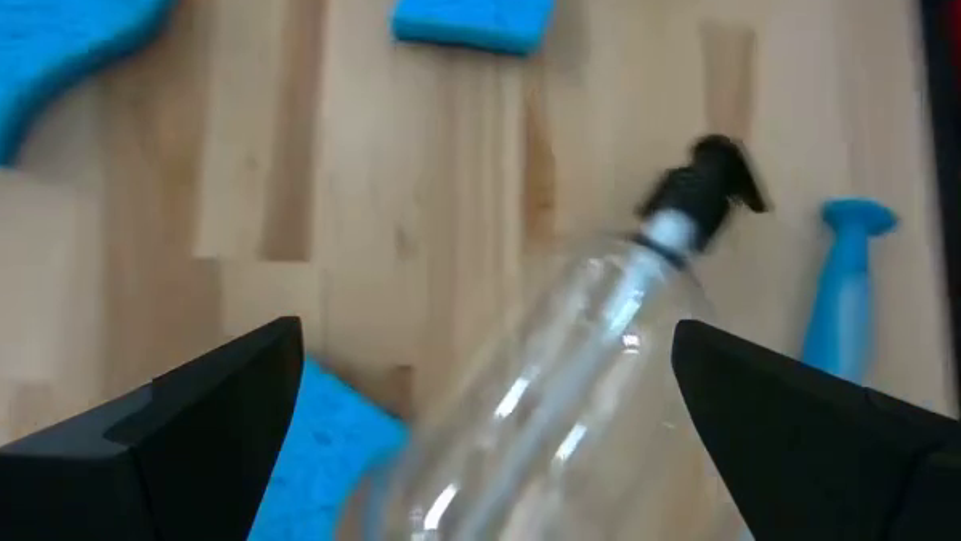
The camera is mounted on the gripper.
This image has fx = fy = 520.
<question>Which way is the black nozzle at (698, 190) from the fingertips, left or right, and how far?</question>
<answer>right by 0.085 metres</answer>
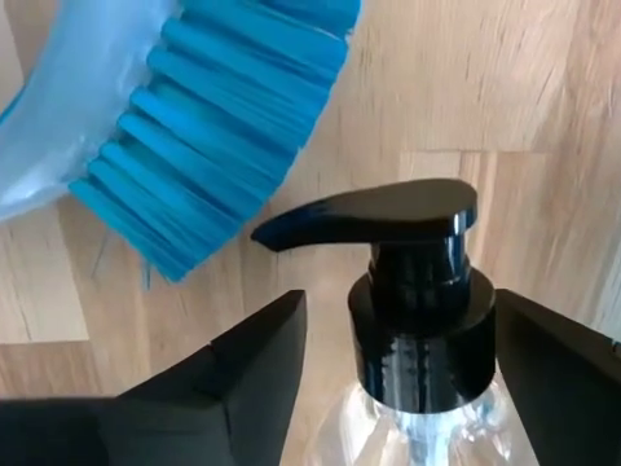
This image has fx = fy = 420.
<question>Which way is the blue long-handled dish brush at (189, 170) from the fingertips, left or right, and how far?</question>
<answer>left by 0.042 metres</answer>
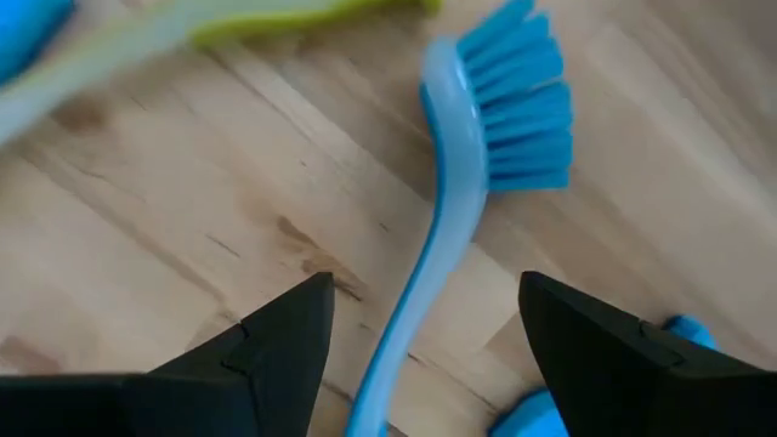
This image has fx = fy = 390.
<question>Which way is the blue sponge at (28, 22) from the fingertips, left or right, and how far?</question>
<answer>left by 0.146 metres</answer>
